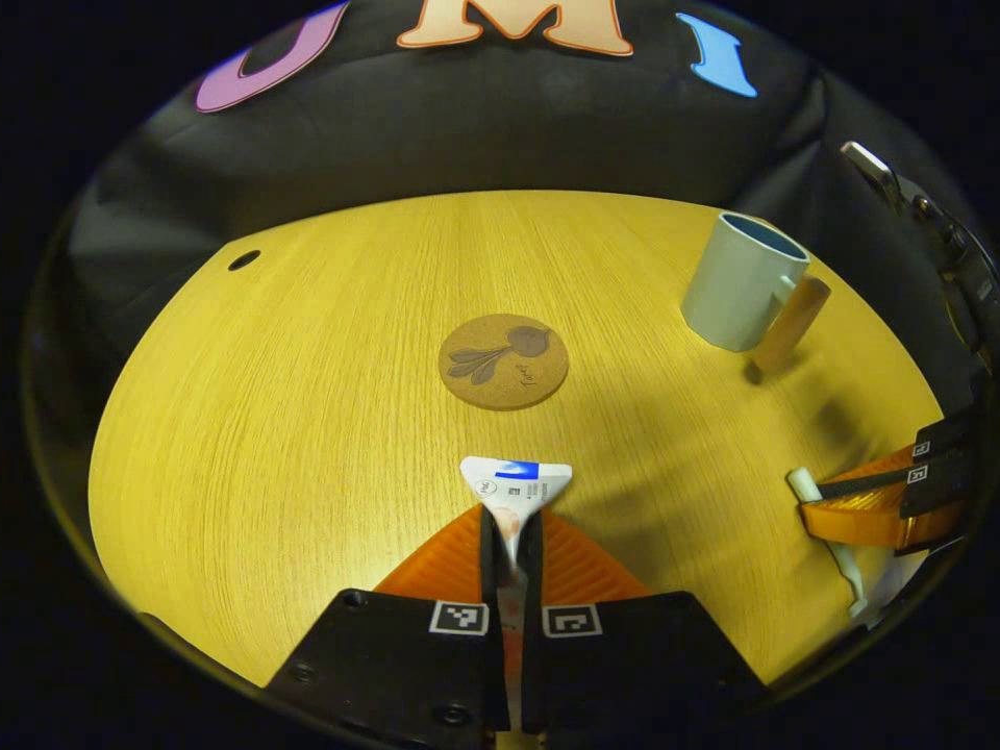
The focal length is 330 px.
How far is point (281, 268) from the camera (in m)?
0.33
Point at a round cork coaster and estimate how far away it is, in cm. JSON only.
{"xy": [503, 360], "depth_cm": 23.0}
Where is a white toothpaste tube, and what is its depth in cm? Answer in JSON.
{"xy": [517, 482], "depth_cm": 14.7}
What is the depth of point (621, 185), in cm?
48.8
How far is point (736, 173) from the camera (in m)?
0.44
